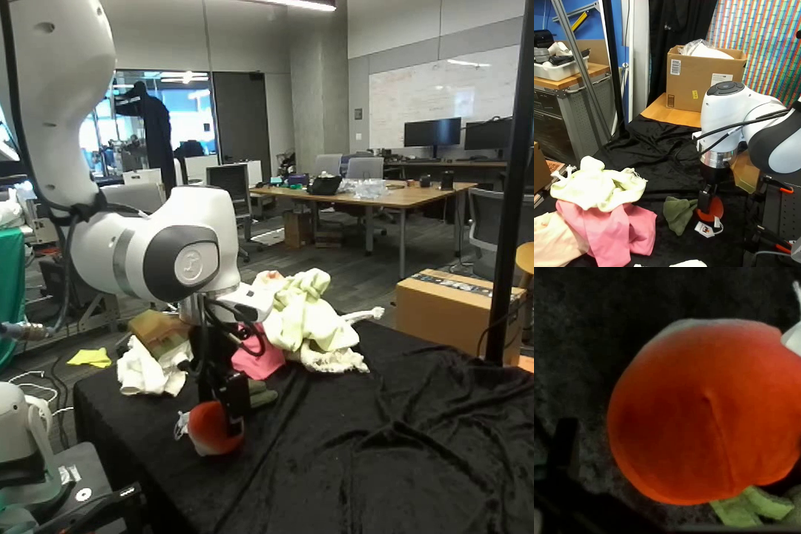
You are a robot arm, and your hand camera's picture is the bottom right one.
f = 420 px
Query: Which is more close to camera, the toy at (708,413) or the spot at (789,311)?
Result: toy at (708,413)
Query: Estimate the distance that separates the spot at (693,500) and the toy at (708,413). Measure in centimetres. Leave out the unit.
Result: 3.6
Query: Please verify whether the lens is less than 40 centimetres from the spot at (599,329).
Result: yes
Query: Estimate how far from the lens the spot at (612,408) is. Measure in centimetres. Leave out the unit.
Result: 16.8
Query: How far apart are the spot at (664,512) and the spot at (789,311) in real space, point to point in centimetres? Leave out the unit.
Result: 12.1
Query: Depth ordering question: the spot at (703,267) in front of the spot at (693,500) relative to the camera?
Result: no
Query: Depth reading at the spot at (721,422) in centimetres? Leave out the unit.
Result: 14.5
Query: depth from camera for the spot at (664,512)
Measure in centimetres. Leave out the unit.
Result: 23.2
